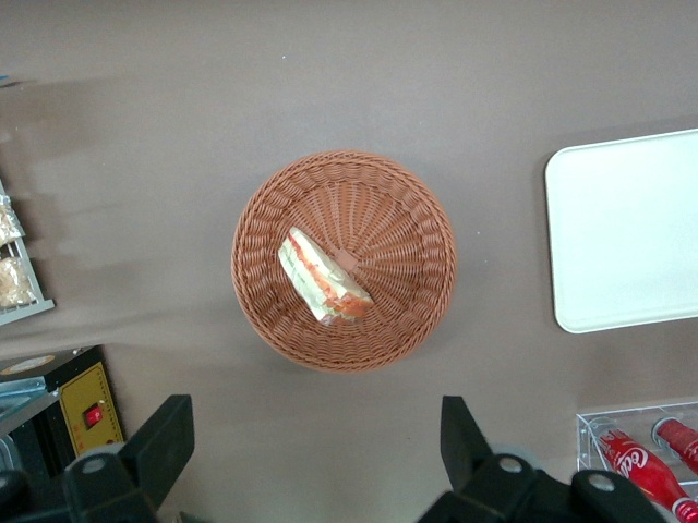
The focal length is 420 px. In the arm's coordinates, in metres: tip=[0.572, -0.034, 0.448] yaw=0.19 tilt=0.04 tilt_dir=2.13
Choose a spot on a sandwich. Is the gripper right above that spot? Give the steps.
Sandwich: at (324, 278)
Spot straight below the gripper: (346, 264)
Gap right in the picture ~ -0.023 m
Gap up in the picture ~ -0.005 m
Picture right, in the arm's axes = (cos(yaw), sin(yaw)) = (cos(0.19), sin(0.19)) = (0.982, 0.189)
Picture up, in the arm's axes = (-sin(yaw), cos(yaw)) = (-0.189, 0.982)
Move = gap right * picture right + gap up * picture up = -0.023 * (0.982, 0.189) + (-0.005) * (-0.189, 0.982) = (-0.022, -0.009) m
Target = tip + move = (0.572, -0.034) + (-0.022, -0.009) = (0.550, -0.043) m
Distance to move = sqrt((-0.022)**2 + (-0.009)**2) = 0.024 m
Lined up (within 0.02 m)? 0.024 >= 0.02, so no
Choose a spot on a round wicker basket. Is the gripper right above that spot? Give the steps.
Round wicker basket: at (404, 218)
Spot straight below the gripper: (346, 264)
Gap right in the picture ~ 0.080 m
Gap up in the picture ~ 0.063 m
Picture right, in the arm's axes = (cos(yaw), sin(yaw)) = (cos(0.19), sin(0.19)) = (0.982, 0.189)
Picture up, in the arm's axes = (-sin(yaw), cos(yaw)) = (-0.189, 0.982)
Move = gap right * picture right + gap up * picture up = 0.080 * (0.982, 0.189) + 0.063 * (-0.189, 0.982) = (0.067, 0.077) m
Target = tip + move = (0.572, -0.034) + (0.067, 0.077) = (0.639, 0.043) m
Distance to move = sqrt(0.067**2 + 0.077**2) = 0.102 m
Lined up (within 0.02 m)? 0.102 >= 0.02, so no
